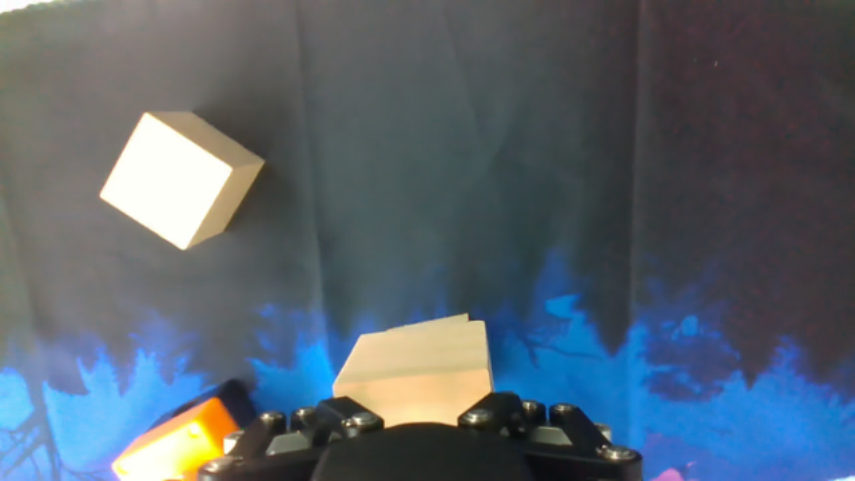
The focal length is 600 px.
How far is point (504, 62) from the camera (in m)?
0.391
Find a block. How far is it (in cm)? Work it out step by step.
Pixel: (185, 171)
Endpoints: (126, 145), (235, 210)
Apparent span = √((235 - 126)² + (210 - 145)²) = 127 px
True span ≈ 7.7 cm
Depth = focal length × true span / apparent span = 600 × 7.7 / 127 = 36.4 cm
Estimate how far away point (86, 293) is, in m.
0.442
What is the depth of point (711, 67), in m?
0.384
